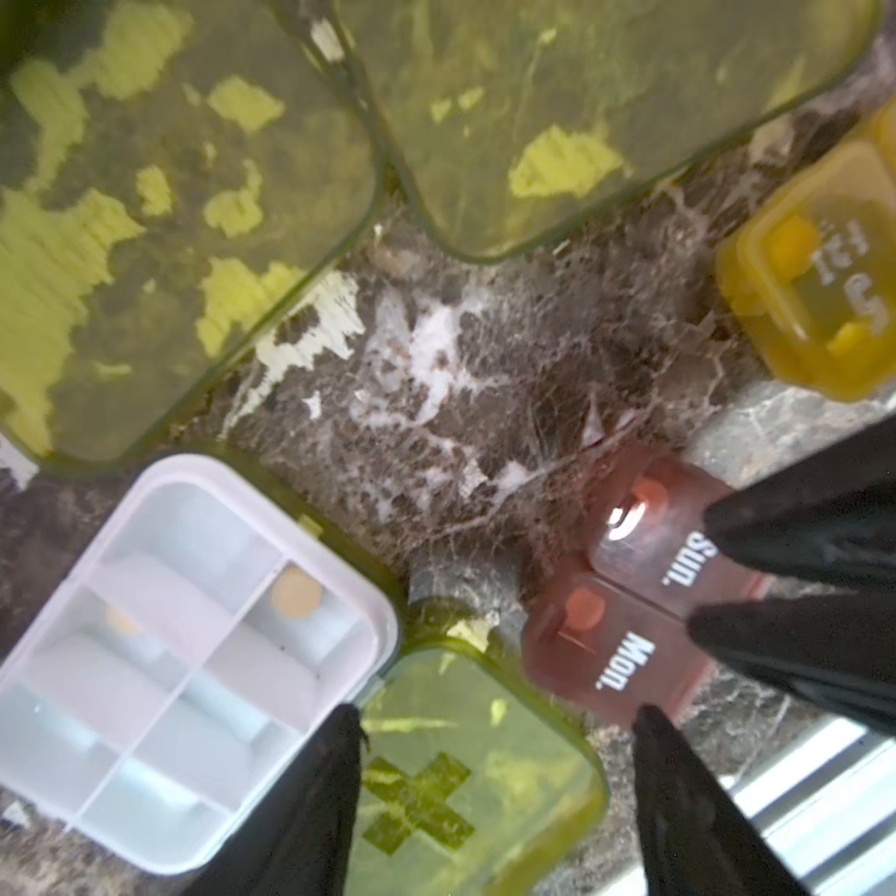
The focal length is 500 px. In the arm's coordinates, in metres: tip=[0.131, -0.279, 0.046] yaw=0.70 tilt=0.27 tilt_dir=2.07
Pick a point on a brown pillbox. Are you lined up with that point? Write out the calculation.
Brown pillbox: at (632, 605)
Spot straight below the gripper: (487, 617)
Offset right in the image ~ 0.031 m
Offset up in the image ~ 0.014 m
Image right, in the arm's axes = (cos(yaw), sin(yaw)) = (cos(0.70), sin(0.70)) = (0.765, 0.644)
Image up, in the arm's axes = (-sin(yaw), cos(yaw)) = (-0.644, 0.765)
Move = offset right * image right + offset up * image up = 0.031 * (0.765, 0.644) + 0.014 * (-0.644, 0.765) = (0.015, 0.031) m
Target = tip + move = (0.131, -0.279) + (0.015, 0.031) = (0.146, -0.248) m
Length of the move = sqrt(0.015**2 + 0.031**2) = 0.034 m
Lined up (within 0.02 m)? 0.034 >= 0.02, so no
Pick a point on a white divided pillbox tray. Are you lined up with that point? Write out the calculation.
White divided pillbox tray: at (184, 659)
Spot straight below the gripper: (487, 617)
Offset right in the image ~ -0.066 m
Offset up in the image ~ 0.004 m
Image right, in the arm's axes = (cos(yaw), sin(yaw)) = (cos(0.70), sin(0.70)) = (0.765, 0.644)
Image up, in the arm's axes = (-sin(yaw), cos(yaw)) = (-0.644, 0.765)
Move = offset right * image right + offset up * image up = -0.066 * (0.765, 0.644) + 0.004 * (-0.644, 0.765) = (-0.053, -0.039) m
Target = tip + move = (0.131, -0.279) + (-0.053, -0.039) = (0.078, -0.318) m
Length of the move = sqrt((-0.053)**2 + (-0.039)**2) = 0.066 m
Lined up (within 0.02 m)? 0.066 >= 0.02, so no
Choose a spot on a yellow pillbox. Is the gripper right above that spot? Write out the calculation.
Yellow pillbox: at (882, 233)
Spot straight below the gripper: (487, 617)
Offset right in the image ~ 0.073 m
Offset up in the image ~ 0.085 m
Image right, in the arm's axes = (cos(yaw), sin(yaw)) = (cos(0.70), sin(0.70)) = (0.765, 0.644)
Image up, in the arm's axes = (-sin(yaw), cos(yaw)) = (-0.644, 0.765)
Move = offset right * image right + offset up * image up = 0.073 * (0.765, 0.644) + 0.085 * (-0.644, 0.765) = (0.001, 0.112) m
Target = tip + move = (0.131, -0.279) + (0.001, 0.112) = (0.132, -0.167) m
Length of the move = sqrt(0.001**2 + 0.112**2) = 0.112 m
Lined up (within 0.02 m)? 0.112 >= 0.02, so no
